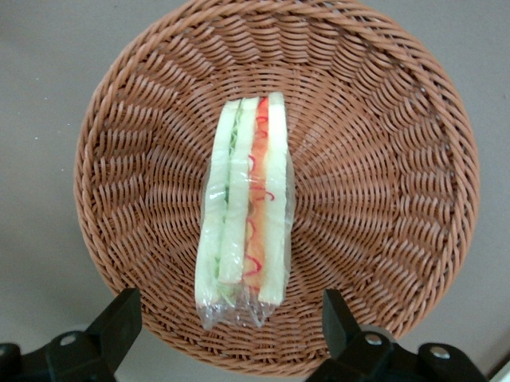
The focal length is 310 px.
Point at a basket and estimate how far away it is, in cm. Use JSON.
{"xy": [382, 152], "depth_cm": 24.8}
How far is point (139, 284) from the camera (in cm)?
26.3
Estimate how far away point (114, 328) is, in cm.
12.1
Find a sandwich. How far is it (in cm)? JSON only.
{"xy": [243, 211], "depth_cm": 17.6}
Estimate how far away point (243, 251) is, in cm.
16.5
